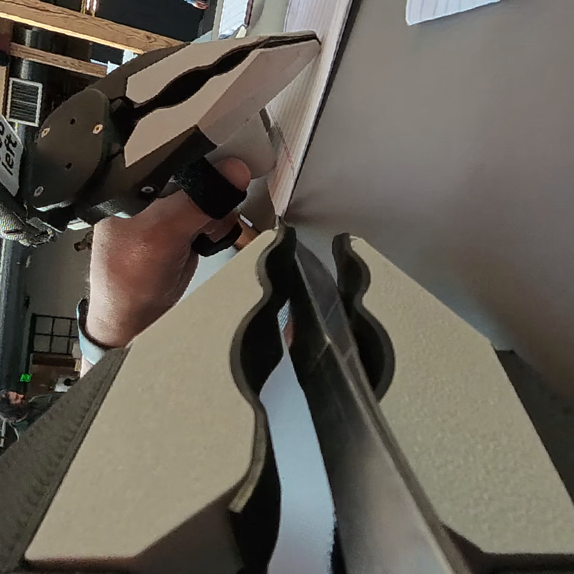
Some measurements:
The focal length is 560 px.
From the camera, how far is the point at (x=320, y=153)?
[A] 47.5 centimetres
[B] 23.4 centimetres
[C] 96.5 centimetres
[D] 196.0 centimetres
B
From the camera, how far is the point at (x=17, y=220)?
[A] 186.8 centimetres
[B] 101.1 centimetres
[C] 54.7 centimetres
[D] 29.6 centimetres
D
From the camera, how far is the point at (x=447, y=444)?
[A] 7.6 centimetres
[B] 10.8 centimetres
A
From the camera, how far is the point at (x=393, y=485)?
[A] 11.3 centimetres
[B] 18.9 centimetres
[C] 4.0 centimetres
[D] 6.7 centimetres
D
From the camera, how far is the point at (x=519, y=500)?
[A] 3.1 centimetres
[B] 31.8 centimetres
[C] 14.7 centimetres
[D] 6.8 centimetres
D
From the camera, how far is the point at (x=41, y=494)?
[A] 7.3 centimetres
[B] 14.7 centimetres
A
